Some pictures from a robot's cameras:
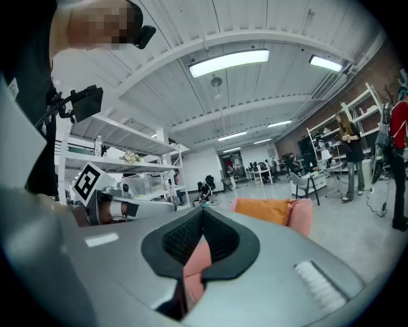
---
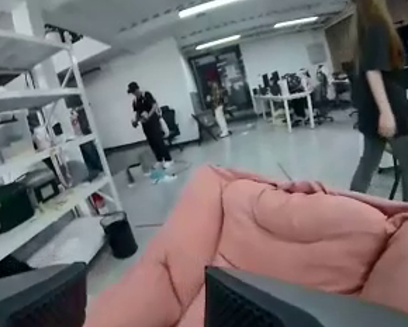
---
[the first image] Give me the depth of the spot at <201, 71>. Around 1.16 m
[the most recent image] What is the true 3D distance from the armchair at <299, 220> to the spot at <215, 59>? Around 5.55 m
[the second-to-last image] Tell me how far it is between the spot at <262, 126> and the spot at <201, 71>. Around 3.99 m
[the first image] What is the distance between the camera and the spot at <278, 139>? Around 4.43 m
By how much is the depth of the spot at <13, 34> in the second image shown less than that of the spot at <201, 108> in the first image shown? 1.65 m
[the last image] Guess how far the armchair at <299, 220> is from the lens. Around 0.39 m
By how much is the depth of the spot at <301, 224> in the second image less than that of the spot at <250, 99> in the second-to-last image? 1.98 m
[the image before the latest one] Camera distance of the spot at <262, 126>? Around 4.00 m
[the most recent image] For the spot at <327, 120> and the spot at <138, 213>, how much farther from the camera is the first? Around 2.15 m
